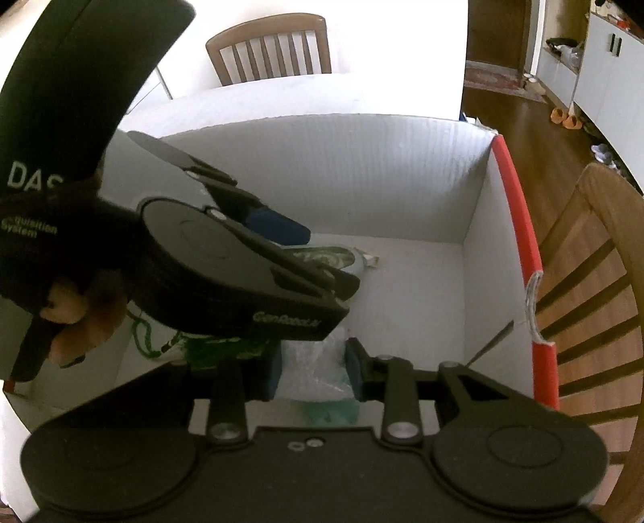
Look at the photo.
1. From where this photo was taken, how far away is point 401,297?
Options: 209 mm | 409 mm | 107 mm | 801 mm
209 mm
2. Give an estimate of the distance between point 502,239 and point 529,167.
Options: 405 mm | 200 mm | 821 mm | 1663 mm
1663 mm
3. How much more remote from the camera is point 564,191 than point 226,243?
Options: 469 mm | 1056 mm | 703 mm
1056 mm
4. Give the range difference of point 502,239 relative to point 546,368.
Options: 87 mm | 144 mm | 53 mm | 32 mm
53 mm
